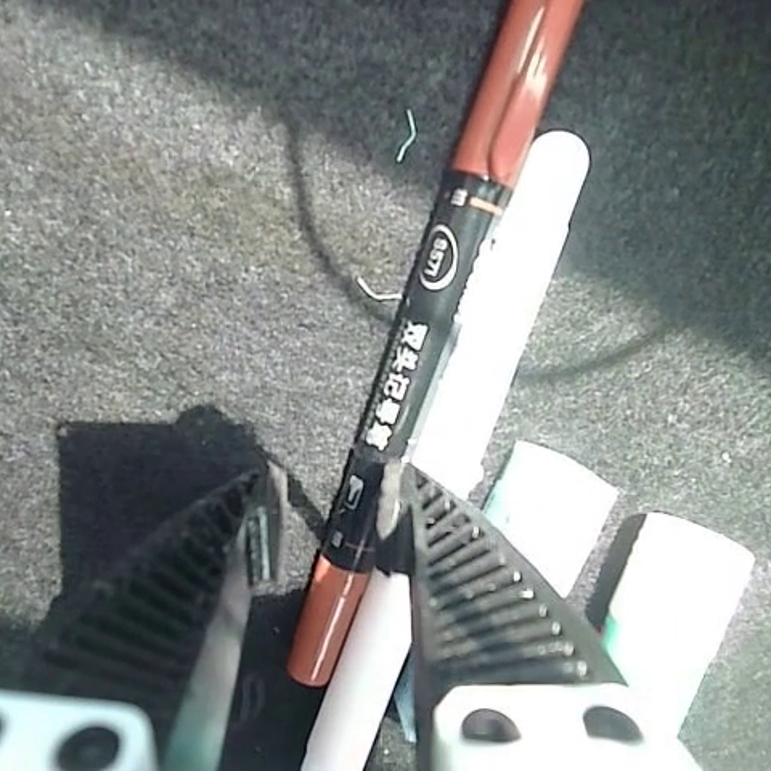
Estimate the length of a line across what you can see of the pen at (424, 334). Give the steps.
Actual size: about 1.1 cm
Edge pixels: (393, 323), (449, 344)
Size in pixels = sqrt((449 - 393)^2 + (344 - 323)^2) = 60 px
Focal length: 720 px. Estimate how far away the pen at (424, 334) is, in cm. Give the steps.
Depth = focal length * actual size / size in pixels = 720 * 1.1 / 60 = 13.2 cm
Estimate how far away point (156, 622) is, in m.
0.09
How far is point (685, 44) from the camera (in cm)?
13.1
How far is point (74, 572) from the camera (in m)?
0.14
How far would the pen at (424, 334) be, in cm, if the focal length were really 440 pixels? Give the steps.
Depth = focal length * actual size / size in pixels = 440 * 1.1 / 60 = 8.1 cm
